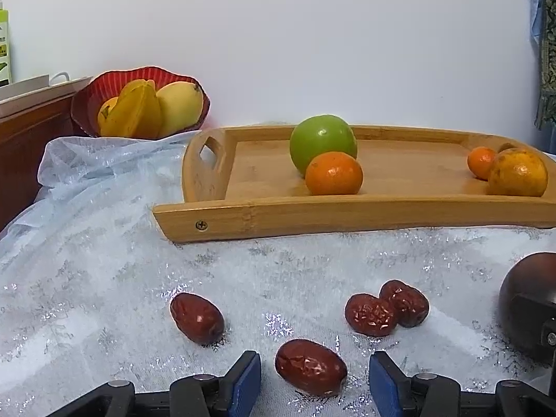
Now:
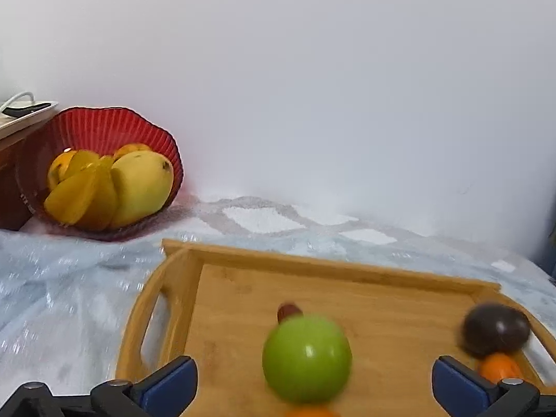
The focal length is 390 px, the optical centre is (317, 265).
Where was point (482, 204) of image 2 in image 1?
[468, 103]
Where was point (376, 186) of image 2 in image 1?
[371, 99]
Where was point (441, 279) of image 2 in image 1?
[431, 132]
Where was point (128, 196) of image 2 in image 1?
[170, 113]
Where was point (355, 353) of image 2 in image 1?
[365, 164]
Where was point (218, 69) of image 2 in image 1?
[223, 26]
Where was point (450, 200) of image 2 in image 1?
[438, 102]
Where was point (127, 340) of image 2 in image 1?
[190, 149]
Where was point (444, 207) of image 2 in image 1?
[434, 109]
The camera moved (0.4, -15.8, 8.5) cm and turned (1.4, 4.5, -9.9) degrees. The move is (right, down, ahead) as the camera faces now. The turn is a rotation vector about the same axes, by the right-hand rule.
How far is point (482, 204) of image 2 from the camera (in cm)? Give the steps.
Match in image 1: (468, 103)
Lens distortion: too large to triangulate
Depth ≈ 68.2 cm
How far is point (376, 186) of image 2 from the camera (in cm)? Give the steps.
Match in image 1: (371, 99)
Lens distortion: too large to triangulate
Depth ≈ 64.1 cm
